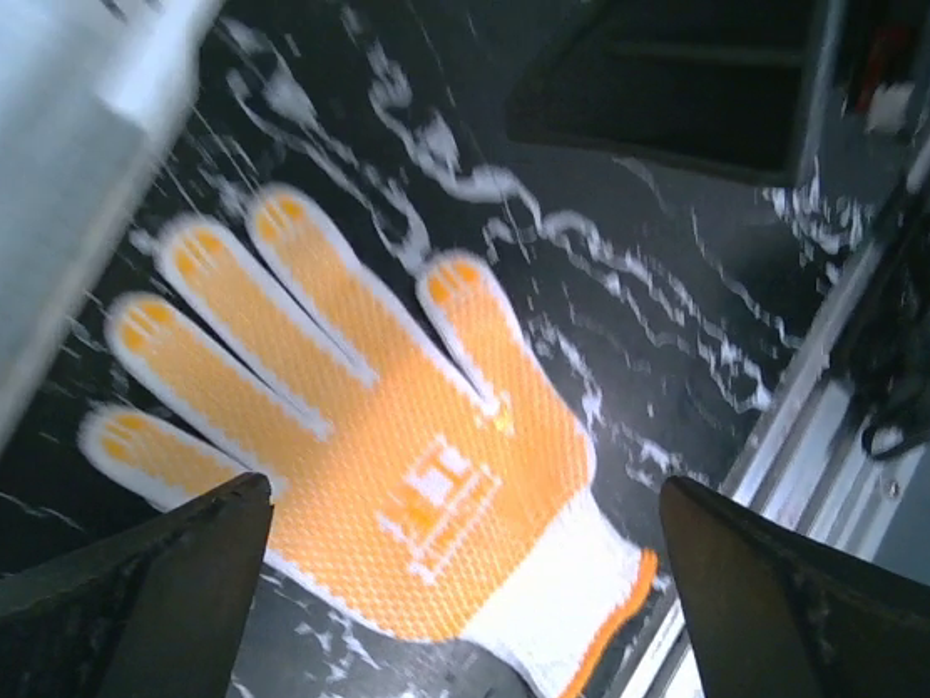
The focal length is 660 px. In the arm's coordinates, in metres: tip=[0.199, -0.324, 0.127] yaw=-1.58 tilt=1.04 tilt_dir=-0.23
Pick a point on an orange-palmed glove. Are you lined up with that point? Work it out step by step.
Orange-palmed glove: at (437, 514)
Spot straight below the gripper: (368, 491)
Error right in the image: about 0.026 m
Error up in the image: about -0.009 m
Image right, in the arm's axes = (cos(yaw), sin(yaw)) = (cos(-1.58), sin(-1.58)) = (-0.009, -1.000)
Image up, in the arm's axes = (-sin(yaw), cos(yaw)) = (1.000, -0.009)
Move = error right * image right + error up * image up = 0.026 * (-0.009, -1.000) + (-0.009) * (1.000, -0.009) = (-0.009, -0.026) m
Goal = tip + move = (0.199, -0.324) + (-0.009, -0.026) = (0.190, -0.350) m
Length of the move = sqrt((-0.009)^2 + (-0.026)^2) = 0.028 m
Lined up (within 0.02 m)? 0.028 >= 0.02, so no
